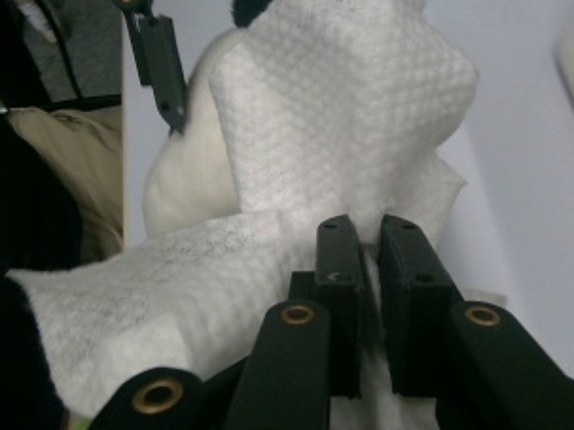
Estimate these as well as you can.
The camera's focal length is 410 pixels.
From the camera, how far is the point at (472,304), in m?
0.07m.

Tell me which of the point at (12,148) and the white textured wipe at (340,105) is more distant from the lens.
The point at (12,148).

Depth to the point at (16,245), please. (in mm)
325mm.

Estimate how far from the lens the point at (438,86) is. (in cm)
11cm.

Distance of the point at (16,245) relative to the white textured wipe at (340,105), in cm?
31cm.

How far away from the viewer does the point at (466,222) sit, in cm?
26cm.

